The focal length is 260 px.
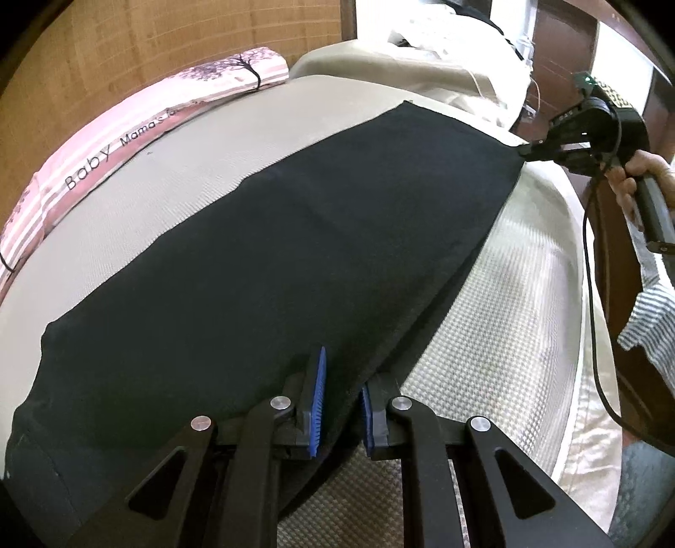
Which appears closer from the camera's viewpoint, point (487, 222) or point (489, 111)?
point (487, 222)

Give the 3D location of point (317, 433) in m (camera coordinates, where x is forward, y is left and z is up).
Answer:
(0.069, 0.007, -0.045)

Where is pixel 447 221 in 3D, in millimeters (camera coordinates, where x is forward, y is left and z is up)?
(172, -78, 45)

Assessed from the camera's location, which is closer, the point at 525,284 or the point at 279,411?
the point at 279,411

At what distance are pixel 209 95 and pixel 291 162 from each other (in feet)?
1.00

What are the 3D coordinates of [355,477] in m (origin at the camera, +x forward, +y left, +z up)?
(0.092, -0.007, -0.085)

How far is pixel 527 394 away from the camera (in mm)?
106

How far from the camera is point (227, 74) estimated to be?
1.078 ft

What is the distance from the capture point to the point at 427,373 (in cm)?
11.8

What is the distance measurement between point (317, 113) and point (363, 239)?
0.26 metres

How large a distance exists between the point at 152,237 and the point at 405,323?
0.696ft

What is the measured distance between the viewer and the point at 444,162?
0.22 metres

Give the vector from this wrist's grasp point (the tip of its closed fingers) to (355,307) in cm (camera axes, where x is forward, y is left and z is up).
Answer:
(0.5, -0.9, 2.3)

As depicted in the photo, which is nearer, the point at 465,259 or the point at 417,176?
the point at 465,259

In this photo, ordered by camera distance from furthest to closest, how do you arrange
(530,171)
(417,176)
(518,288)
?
(530,171), (417,176), (518,288)

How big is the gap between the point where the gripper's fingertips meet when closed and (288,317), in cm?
3.2

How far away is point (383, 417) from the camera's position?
0.07 meters

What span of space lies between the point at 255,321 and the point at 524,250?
19.7 centimetres

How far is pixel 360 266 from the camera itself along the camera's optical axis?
14.9cm

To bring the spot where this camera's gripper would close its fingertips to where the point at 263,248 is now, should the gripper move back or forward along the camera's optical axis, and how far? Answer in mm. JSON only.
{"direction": "forward", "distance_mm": 27}

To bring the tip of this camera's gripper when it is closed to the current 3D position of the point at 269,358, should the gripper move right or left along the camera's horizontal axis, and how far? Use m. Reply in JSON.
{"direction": "left", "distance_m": 0.034}

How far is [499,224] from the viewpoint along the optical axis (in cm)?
18.0

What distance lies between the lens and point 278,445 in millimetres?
60

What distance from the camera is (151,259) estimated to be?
0.16 metres

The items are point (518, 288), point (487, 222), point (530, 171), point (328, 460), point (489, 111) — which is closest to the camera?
point (328, 460)

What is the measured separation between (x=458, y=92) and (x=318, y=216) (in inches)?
27.22

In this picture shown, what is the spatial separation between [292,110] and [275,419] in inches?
15.53
